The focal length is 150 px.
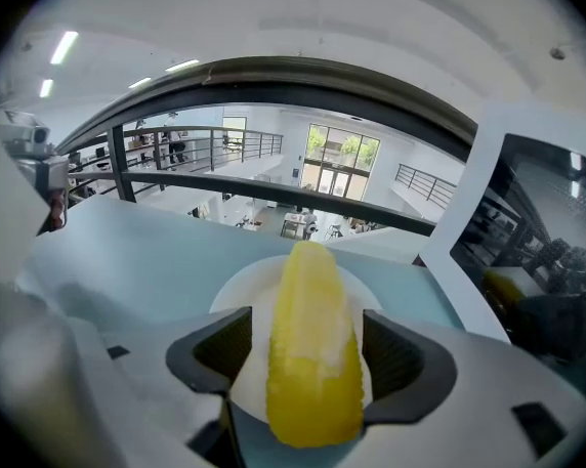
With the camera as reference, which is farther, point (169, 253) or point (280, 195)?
point (280, 195)

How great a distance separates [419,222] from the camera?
0.816 ft

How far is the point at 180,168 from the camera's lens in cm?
219.6

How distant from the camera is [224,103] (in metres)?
0.21

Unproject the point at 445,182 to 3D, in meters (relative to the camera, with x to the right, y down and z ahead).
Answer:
(4.223, -1.435, 3.039)

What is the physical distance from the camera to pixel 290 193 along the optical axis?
0.882 ft

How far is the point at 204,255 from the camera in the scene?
0.18m

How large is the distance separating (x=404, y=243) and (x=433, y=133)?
2.04 meters

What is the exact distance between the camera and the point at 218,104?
0.22 meters

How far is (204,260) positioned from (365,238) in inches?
73.80

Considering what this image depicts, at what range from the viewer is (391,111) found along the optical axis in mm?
158

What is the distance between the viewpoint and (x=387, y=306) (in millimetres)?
143

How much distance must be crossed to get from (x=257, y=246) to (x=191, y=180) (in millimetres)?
245

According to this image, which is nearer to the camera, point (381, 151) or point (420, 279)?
point (420, 279)

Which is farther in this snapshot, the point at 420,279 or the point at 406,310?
the point at 420,279

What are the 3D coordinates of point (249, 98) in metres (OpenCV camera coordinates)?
(-0.073, -0.214, 0.195)

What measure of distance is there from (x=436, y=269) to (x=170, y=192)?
9.146 ft
